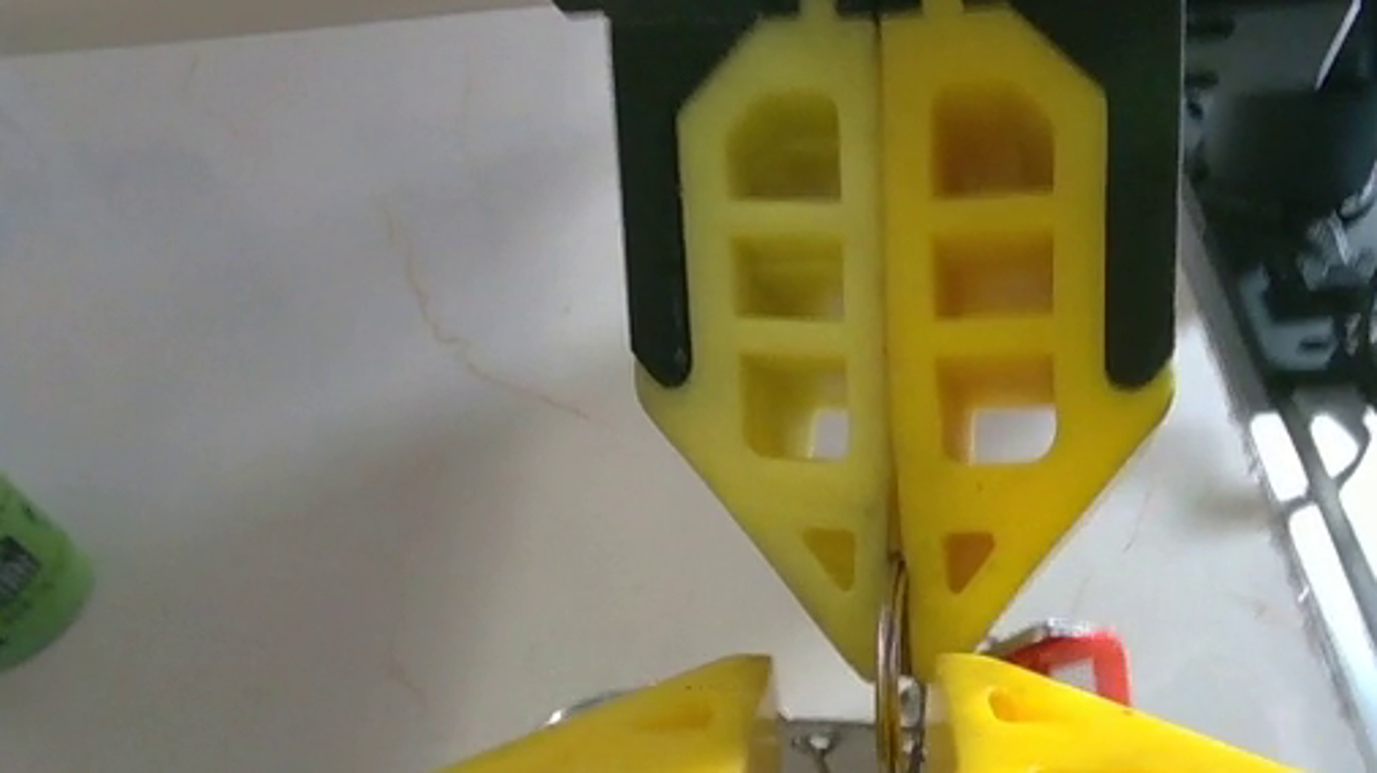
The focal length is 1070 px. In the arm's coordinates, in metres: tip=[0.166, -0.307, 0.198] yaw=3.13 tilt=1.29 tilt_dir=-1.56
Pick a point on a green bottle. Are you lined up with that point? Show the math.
Green bottle: at (25, 575)
Where the gripper would land if it went straight down: (858, 741)
Gap right in the picture ≈ -0.263 m
Gap up in the picture ≈ 0.138 m
Picture right, in the arm's axes = (cos(yaw), sin(yaw)) = (cos(3.13), sin(3.13)) = (-1.000, 0.012)
Picture up, in the arm's axes = (-sin(yaw), cos(yaw)) = (-0.012, -1.000)
Move = gap right × picture right + gap up × picture up = -0.263 × (-1.000, 0.012) + 0.138 × (-0.012, -1.000) = (0.261, -0.141) m
Target = tip + move = (0.166, -0.307) + (0.261, -0.141) = (0.427, -0.448) m
Distance to move = √(0.261² + (-0.141)²) = 0.297 m
Lined up (within 0.02 m)? 0.297 ≥ 0.02, so no
